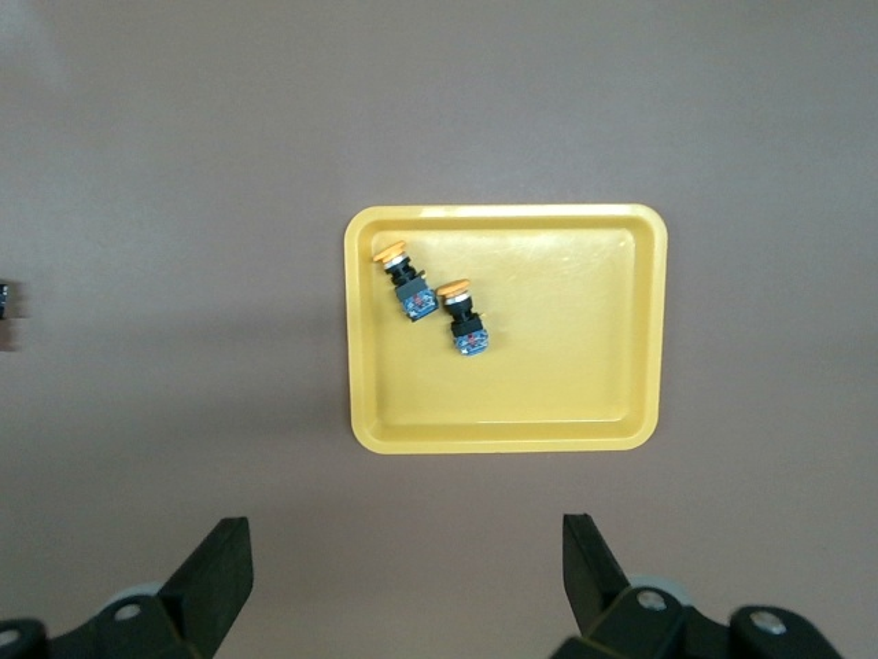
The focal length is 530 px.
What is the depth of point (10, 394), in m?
0.595
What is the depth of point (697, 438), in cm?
60.2
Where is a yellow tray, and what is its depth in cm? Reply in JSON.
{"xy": [631, 330], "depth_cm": 58.1}
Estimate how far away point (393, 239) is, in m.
0.569
